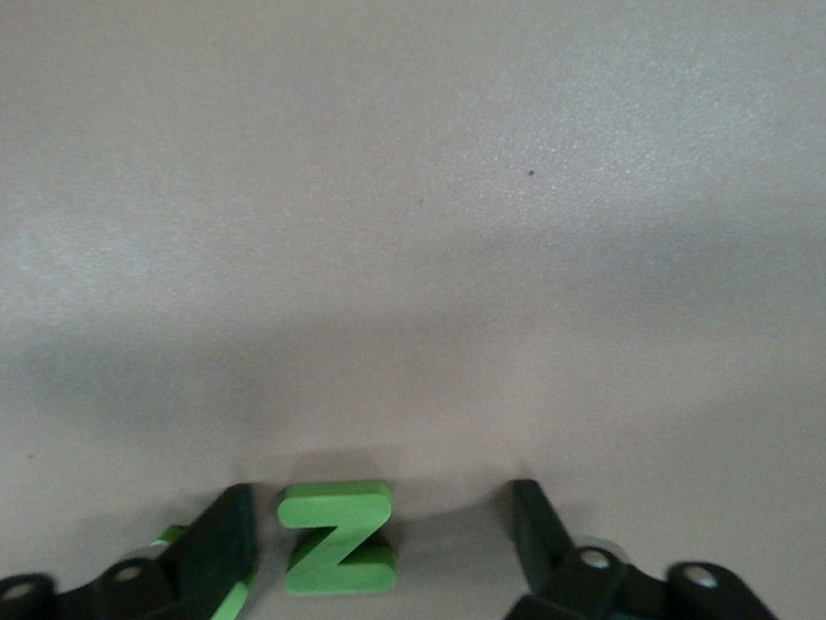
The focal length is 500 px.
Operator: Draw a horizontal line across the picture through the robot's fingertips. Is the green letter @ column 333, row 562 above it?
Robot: no
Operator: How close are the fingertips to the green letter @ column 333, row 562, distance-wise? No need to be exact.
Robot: 0.03 meters
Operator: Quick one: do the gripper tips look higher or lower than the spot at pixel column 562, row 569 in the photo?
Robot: higher
